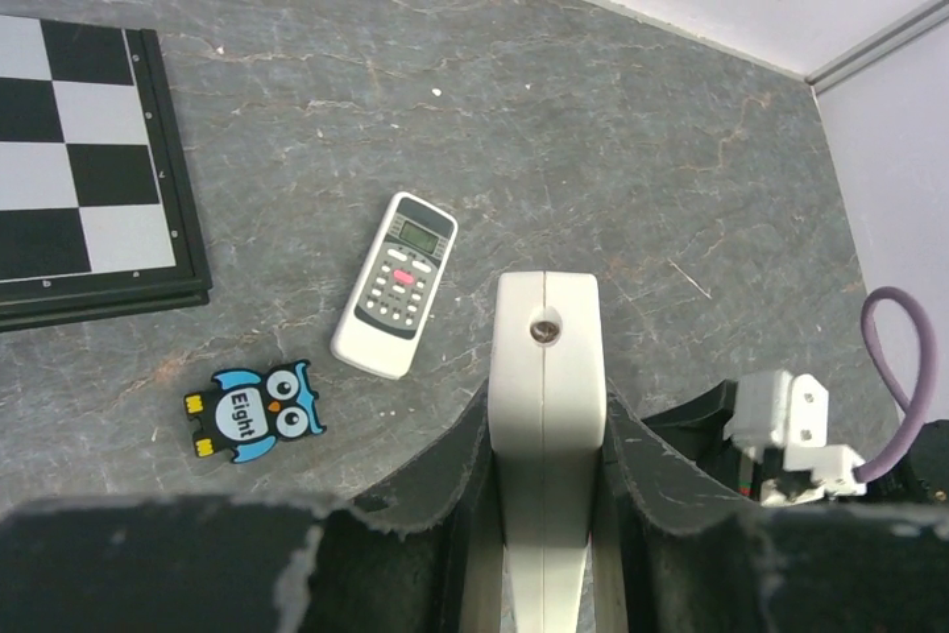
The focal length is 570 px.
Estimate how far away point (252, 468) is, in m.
0.34
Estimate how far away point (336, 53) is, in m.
0.43
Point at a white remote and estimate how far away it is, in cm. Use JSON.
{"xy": [381, 323], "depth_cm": 38.6}
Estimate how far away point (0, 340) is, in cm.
28.9
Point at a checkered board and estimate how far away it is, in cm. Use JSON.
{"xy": [94, 234], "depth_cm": 29.0}
